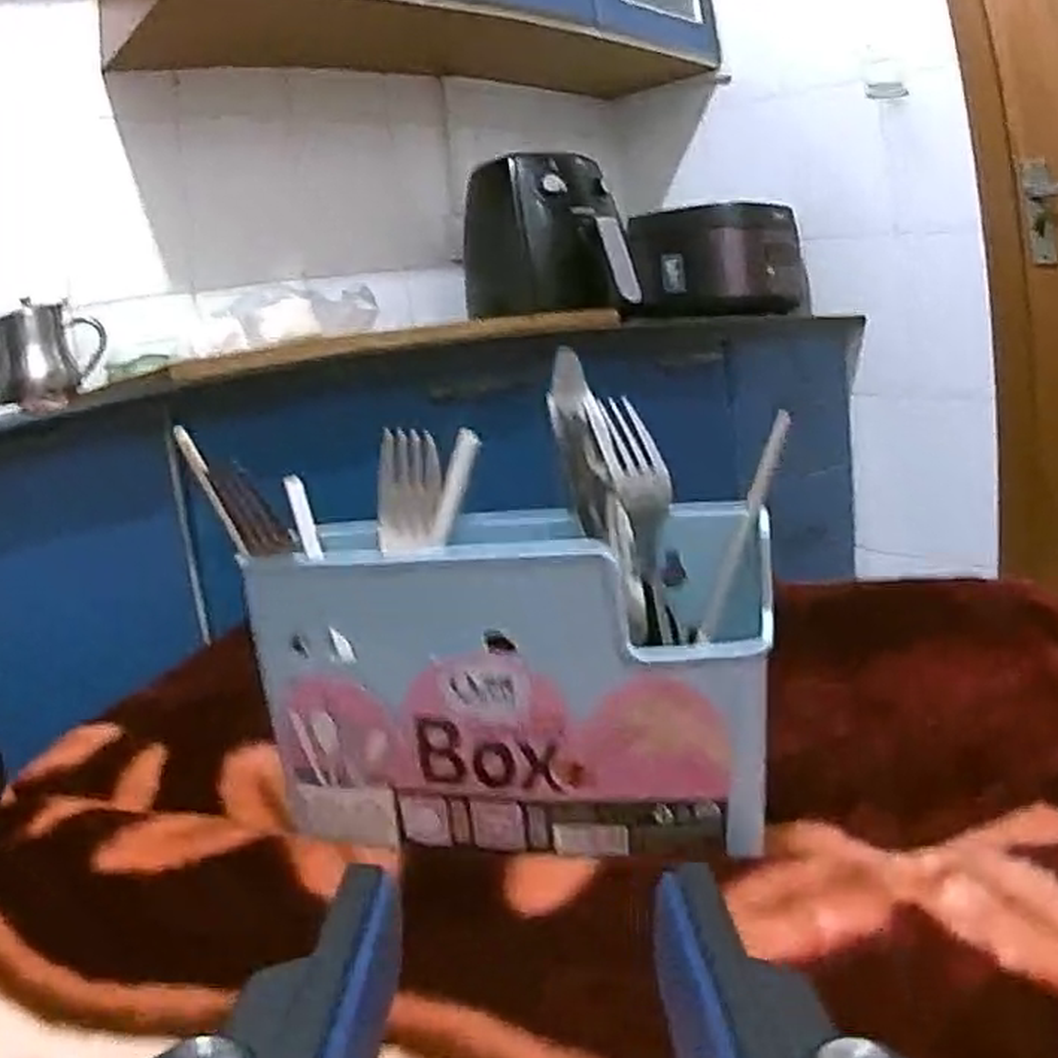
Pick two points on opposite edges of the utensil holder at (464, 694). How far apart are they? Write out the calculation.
Actual size ≈ 18.1 cm
Opposite edges: (264, 684), (766, 684)
Apparent size = 766 − 264 = 502 px
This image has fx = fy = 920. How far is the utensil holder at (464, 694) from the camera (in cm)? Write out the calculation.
Distance = focal length × actual size ÷ apparent size = 920 × 18.1 ÷ 502 = 33.2 cm
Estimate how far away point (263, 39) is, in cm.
108.5
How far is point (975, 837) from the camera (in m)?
0.31
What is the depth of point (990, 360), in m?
1.34
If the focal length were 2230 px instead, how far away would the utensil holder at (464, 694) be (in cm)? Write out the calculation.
Distance = focal length × actual size ÷ apparent size = 2230 × 18.1 ÷ 502 = 80.4 cm
